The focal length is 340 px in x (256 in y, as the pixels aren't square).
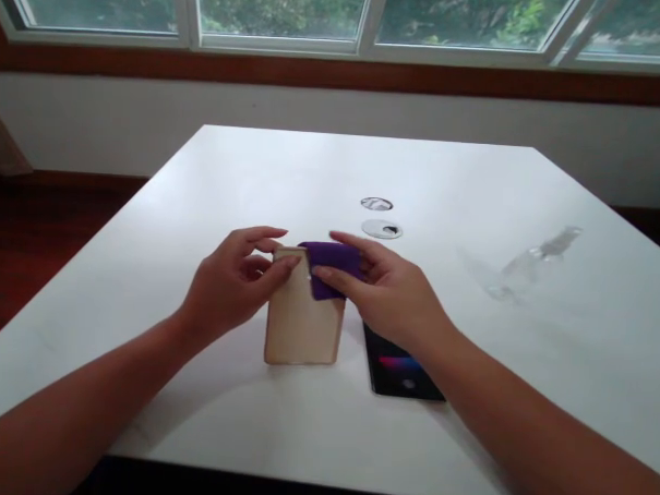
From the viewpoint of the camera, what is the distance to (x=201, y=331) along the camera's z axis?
0.918 feet

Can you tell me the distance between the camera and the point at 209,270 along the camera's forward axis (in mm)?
282

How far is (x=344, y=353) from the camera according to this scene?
14.71 inches

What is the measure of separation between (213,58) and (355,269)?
1.738m

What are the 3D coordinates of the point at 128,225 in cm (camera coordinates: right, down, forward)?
(-33.6, -4.8, 51.8)

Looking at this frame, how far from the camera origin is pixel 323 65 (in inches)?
66.56

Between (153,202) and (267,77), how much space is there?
1.606 m

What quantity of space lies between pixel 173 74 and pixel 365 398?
199.2cm

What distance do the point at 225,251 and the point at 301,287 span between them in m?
0.091

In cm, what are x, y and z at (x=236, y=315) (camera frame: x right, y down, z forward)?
(-8.5, 8.3, 29.3)

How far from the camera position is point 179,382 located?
28.6cm

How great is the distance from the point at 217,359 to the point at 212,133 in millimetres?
852

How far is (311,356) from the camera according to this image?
0.354 metres

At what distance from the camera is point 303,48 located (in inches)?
57.38

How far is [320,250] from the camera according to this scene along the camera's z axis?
327 millimetres

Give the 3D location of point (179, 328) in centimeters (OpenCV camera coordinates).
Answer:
(-13.0, 9.4, 26.9)

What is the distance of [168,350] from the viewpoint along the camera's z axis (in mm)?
263
